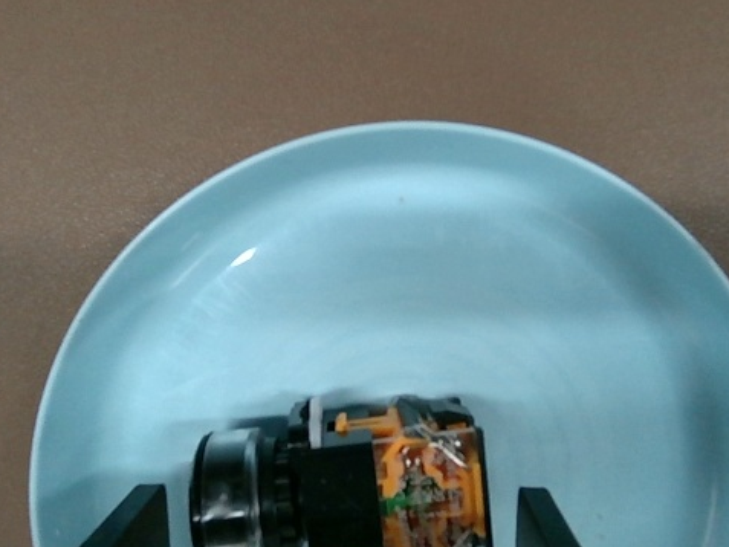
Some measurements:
I'd like the distance from the camera to the orange switch at pixel column 358, row 504. (Unit: millimetres) Answer in a sentence.
The range from the camera to the orange switch at pixel column 358, row 504 is 130 millimetres.
Looking at this photo, what's the depth of the pale blue plate at pixel column 421, row 275? (Unit: millimetres) Answer in a sentence.
As far as I can tell, the pale blue plate at pixel column 421, row 275 is 149 millimetres from the camera.
How far away from the viewer does the surface at column 142, row 402 sit? (Unit: millimetres) Answer in a sentence.
The surface at column 142, row 402 appears at a camera distance of 151 millimetres.
depth from camera for the surface at column 609, row 291
(Unit: millimetres) Answer in a sentence.
The distance between the lens and the surface at column 609, row 291 is 148 millimetres.
what is distance between the orange switch at pixel column 358, row 504 and the pale blue plate at pixel column 421, row 275
(Unit: millimetres) Answer in a sentence.
The distance of the orange switch at pixel column 358, row 504 from the pale blue plate at pixel column 421, row 275 is about 57 millimetres.
Distance, the surface at column 60, row 78 to the surface at column 321, row 77? (Unit: millimetres) Answer in a sentence.
The estimated distance from the surface at column 321, row 77 to the surface at column 60, row 78 is 67 millimetres.
